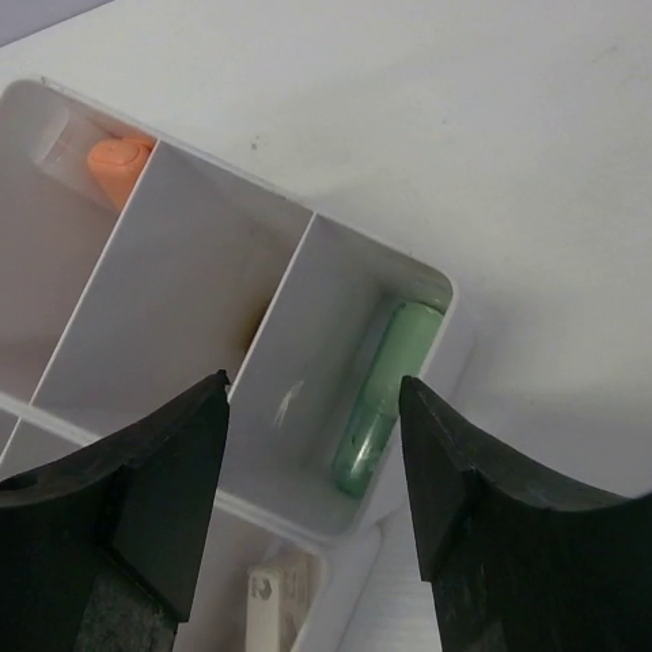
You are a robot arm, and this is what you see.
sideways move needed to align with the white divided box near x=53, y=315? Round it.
Left: 10cm.
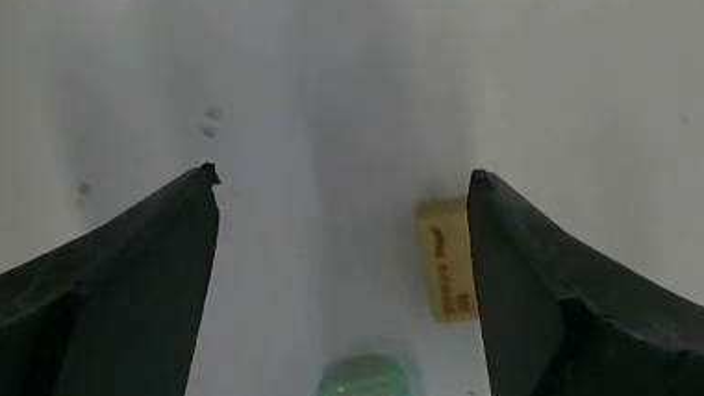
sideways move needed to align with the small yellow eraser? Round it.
Right: 3cm.
